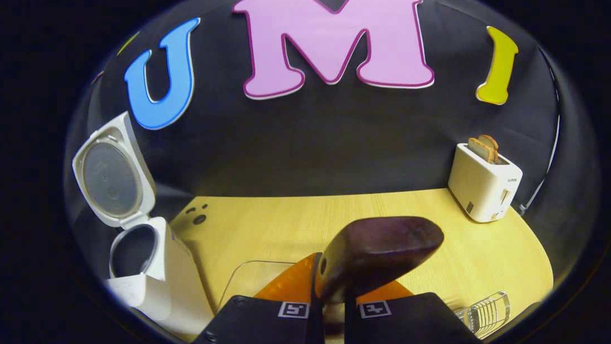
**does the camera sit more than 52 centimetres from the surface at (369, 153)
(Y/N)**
N

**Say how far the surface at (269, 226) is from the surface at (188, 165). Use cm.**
33.3 centimetres or so.

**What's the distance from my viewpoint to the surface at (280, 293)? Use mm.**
I'd say 80 millimetres.

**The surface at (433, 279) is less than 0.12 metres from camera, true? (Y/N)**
N

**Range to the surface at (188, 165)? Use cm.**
48.1 centimetres, roughly.

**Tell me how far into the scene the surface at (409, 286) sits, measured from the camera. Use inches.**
Looks like 8.3 inches.

